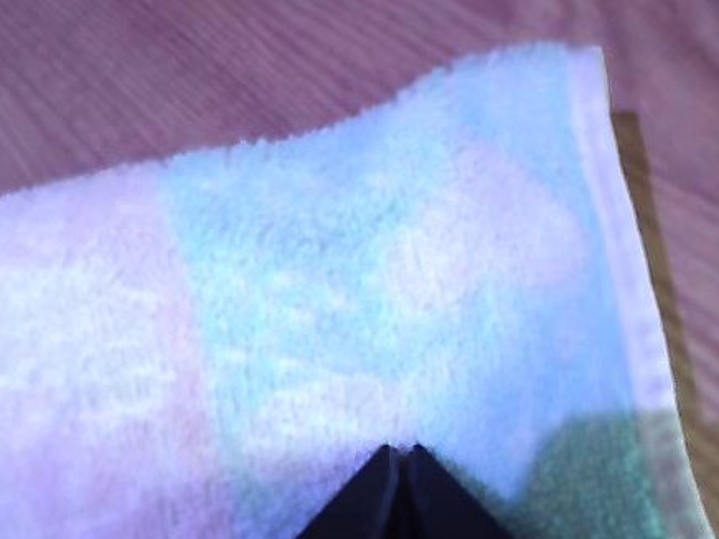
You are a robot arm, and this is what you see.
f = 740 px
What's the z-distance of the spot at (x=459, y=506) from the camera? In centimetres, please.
10.3

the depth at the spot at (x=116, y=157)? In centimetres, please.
17.2

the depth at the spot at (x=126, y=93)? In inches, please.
7.0

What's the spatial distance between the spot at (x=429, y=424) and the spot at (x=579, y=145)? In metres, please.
0.059

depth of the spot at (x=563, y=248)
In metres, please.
0.135

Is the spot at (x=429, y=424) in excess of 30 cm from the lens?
no

